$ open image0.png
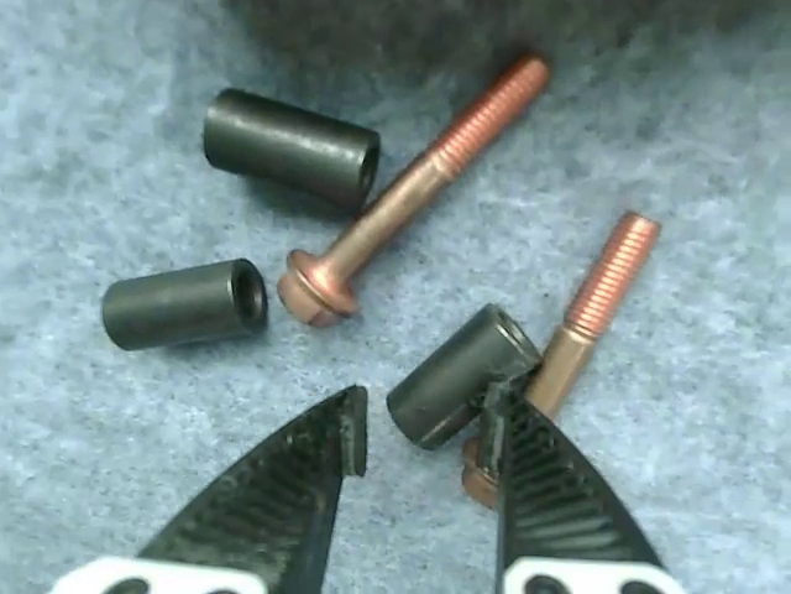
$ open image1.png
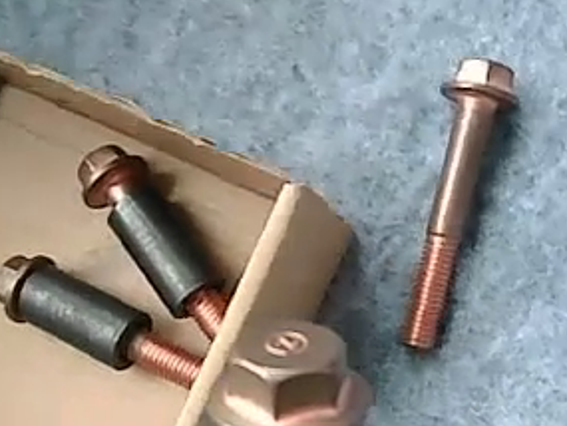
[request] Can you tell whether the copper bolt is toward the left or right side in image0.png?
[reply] right
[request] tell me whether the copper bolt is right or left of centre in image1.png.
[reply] right
